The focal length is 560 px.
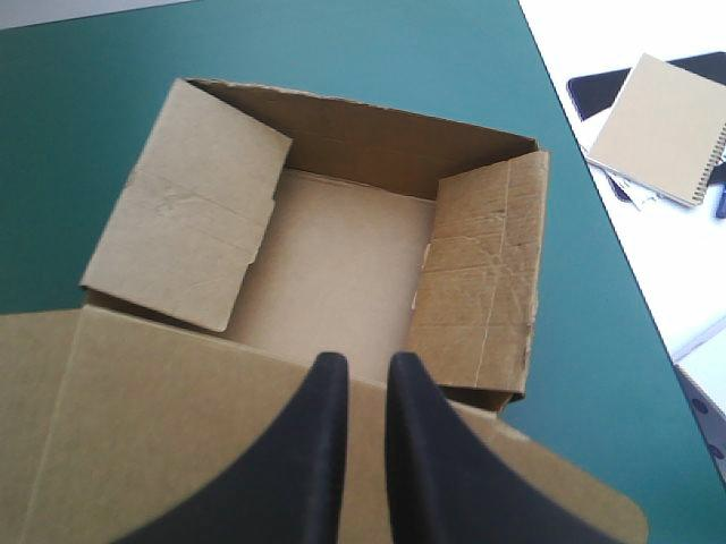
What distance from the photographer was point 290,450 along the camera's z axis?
81 millimetres

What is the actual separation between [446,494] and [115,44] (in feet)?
2.070

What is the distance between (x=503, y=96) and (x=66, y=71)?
1.443ft

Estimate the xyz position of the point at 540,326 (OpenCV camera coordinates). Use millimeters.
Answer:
(143, 65, 450)

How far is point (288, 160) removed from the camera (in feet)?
1.587

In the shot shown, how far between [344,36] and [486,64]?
0.147 metres

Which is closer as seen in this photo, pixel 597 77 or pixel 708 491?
pixel 708 491

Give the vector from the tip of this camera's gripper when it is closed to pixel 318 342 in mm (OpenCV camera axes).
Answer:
(-35, 44, 315)

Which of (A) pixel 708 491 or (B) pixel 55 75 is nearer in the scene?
(A) pixel 708 491

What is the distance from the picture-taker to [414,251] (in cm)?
46.7

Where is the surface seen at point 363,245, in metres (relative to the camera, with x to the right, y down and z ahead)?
(0.001, 0.000, 0.470)

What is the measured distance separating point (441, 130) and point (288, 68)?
0.764 ft

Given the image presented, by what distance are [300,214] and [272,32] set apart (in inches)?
8.84

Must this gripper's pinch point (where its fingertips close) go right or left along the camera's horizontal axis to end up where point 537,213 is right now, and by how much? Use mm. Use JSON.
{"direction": "right", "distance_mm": 113}

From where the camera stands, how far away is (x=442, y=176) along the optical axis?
0.452m

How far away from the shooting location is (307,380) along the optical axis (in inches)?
4.10

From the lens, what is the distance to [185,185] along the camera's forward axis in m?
0.377

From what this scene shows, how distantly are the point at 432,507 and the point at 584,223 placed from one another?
0.462 meters

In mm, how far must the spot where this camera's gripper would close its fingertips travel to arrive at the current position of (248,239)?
290

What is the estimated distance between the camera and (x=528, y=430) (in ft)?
1.376

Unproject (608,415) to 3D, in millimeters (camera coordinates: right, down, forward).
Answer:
(184, 127, 423)

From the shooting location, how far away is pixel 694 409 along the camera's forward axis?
437 millimetres

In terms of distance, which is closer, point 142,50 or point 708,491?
point 708,491

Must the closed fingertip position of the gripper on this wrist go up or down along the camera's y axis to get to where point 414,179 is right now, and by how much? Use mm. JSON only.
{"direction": "up", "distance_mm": 87}

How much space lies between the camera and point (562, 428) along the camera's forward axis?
41.9cm
